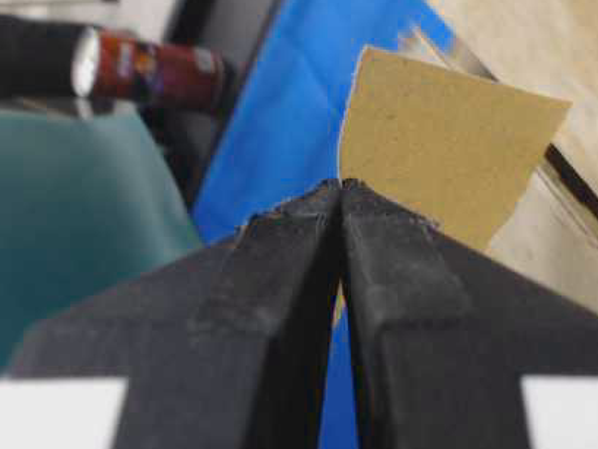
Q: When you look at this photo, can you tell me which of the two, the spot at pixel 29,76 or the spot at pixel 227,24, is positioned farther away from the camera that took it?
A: The spot at pixel 29,76
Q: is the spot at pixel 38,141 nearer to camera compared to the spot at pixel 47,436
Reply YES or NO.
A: NO
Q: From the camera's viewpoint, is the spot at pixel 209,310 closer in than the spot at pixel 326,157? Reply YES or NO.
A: YES
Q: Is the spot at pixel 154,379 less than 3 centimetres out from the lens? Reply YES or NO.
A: NO
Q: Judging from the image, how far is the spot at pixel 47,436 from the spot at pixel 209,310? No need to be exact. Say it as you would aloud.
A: Two centimetres
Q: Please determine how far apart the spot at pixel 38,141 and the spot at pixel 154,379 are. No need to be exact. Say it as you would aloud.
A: Seventy-two centimetres
